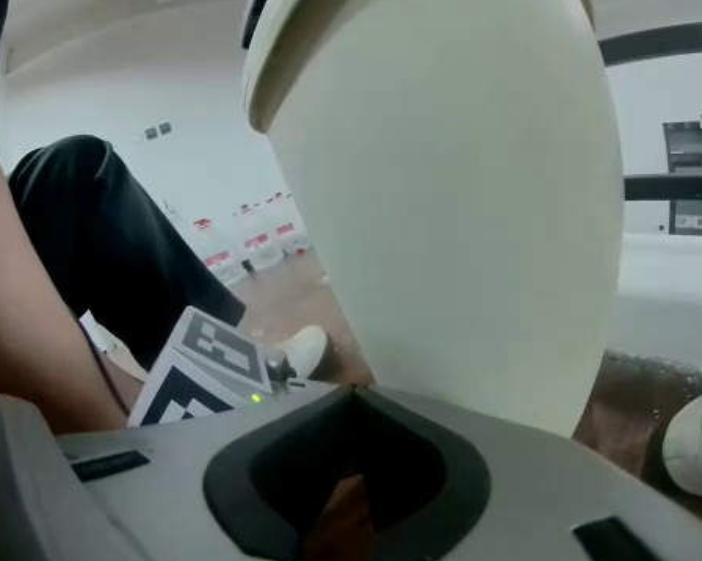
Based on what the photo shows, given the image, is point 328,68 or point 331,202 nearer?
point 328,68

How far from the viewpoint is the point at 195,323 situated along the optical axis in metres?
0.138

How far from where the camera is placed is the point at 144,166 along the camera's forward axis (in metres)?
1.727

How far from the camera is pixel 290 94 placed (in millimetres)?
121

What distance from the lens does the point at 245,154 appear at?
216.2 cm

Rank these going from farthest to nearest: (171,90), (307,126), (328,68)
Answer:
(171,90), (307,126), (328,68)

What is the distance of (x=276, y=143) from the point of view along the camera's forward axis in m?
0.166

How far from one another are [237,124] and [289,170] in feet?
8.881

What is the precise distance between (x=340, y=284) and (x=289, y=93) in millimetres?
150

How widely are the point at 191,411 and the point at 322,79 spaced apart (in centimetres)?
18.8

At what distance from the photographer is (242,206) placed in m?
2.233

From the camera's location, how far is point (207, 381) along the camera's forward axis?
10.5cm

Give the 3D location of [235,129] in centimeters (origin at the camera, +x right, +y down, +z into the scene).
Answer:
(-122.3, -157.1, 207.2)

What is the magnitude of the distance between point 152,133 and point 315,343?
2.689 metres

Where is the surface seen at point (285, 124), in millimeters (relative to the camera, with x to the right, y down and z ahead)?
(-46, -108, 143)

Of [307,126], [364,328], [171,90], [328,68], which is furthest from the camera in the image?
[171,90]

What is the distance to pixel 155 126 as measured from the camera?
5.540 feet

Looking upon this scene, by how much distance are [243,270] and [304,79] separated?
93.15 inches

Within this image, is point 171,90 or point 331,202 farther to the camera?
point 171,90

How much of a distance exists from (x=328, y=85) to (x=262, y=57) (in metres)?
0.052

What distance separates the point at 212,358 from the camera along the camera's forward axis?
0.396 feet

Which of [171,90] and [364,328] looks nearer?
[364,328]

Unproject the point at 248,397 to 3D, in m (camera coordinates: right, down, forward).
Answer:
(-0.055, 0.063, 0.115)
